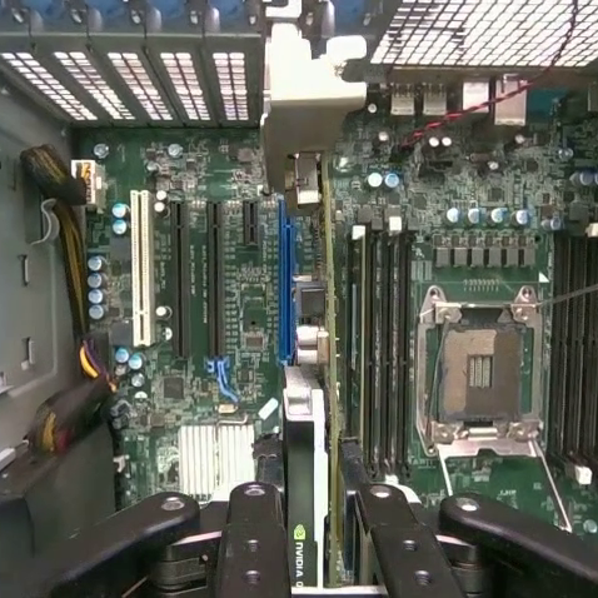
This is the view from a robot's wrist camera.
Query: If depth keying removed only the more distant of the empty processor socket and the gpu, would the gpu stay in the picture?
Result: yes
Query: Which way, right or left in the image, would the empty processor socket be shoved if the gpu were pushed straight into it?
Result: right
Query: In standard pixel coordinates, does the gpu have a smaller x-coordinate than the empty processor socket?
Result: yes
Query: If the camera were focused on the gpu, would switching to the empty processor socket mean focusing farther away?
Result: yes
